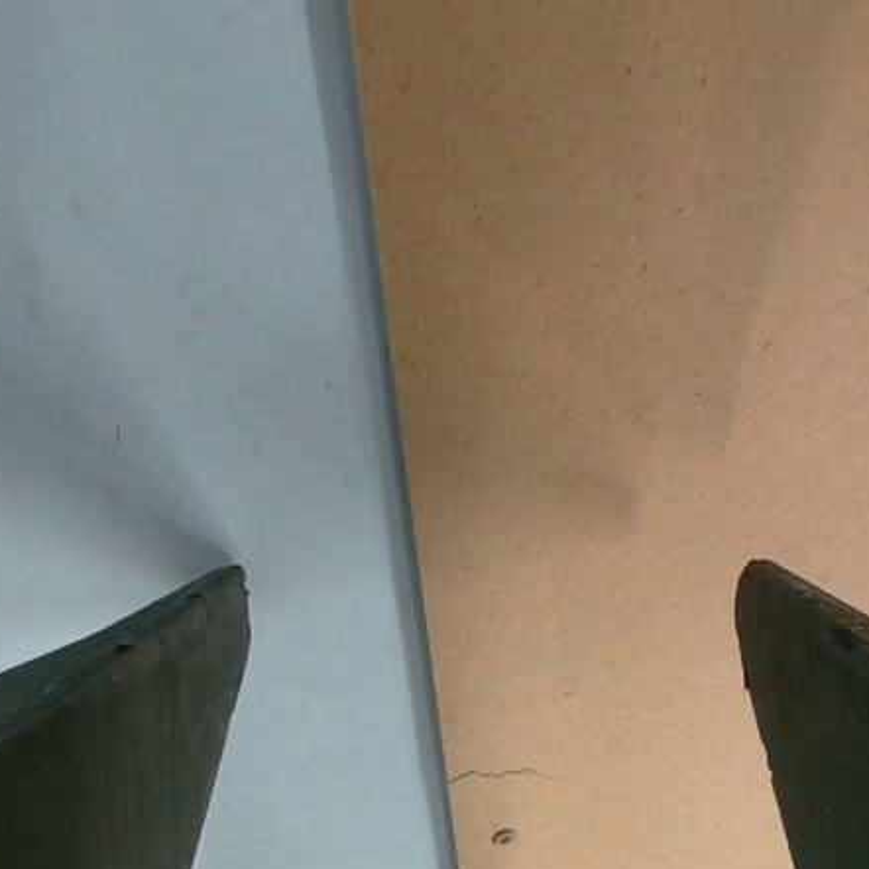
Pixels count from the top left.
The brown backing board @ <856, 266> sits eighty-six millimetres from the gripper's fingertips.
